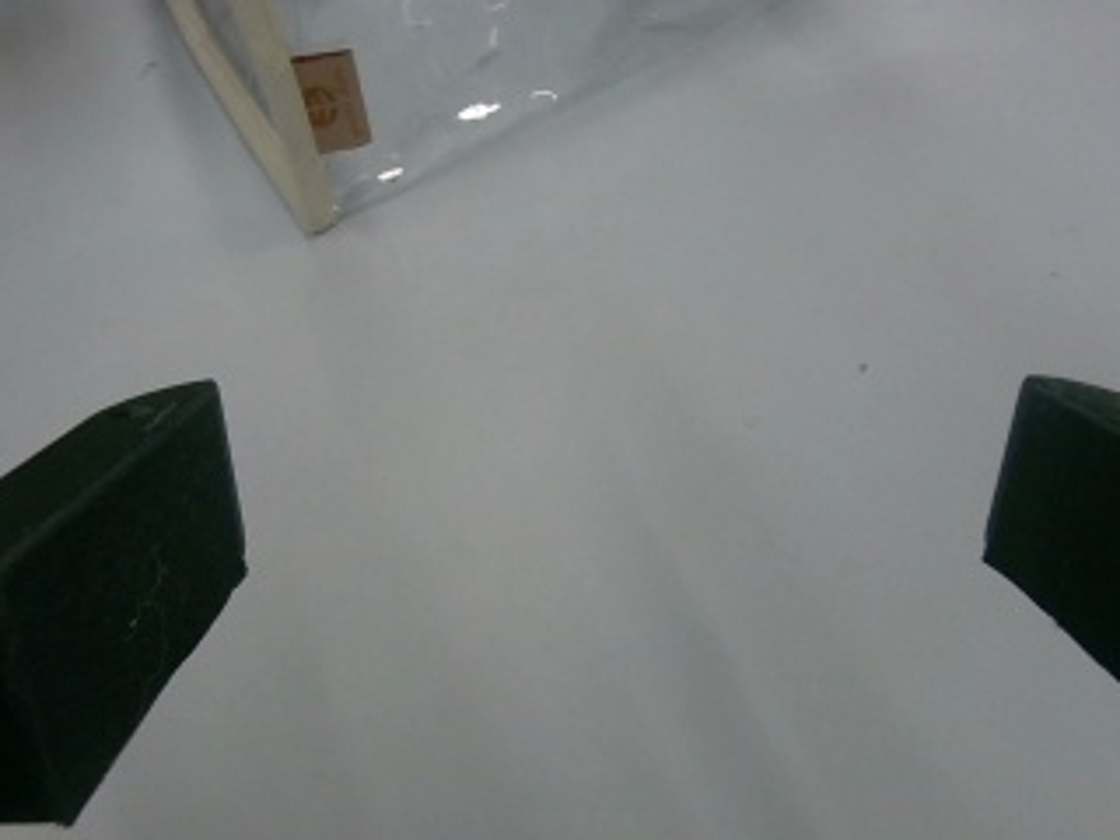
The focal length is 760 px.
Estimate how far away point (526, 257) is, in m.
0.246
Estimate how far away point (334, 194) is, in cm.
26.1
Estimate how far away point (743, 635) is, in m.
0.190
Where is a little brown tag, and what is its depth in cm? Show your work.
Pixel: (327, 99)
Edge pixels: (321, 54), (345, 150)
Span in pixels = sqrt((345 - 321)**2 + (150 - 54)**2) = 99 px
Real span ~ 2.9 cm
Distance = focal length * real span / span in pixels = 760 * 2.9 / 99 = 22.3 cm
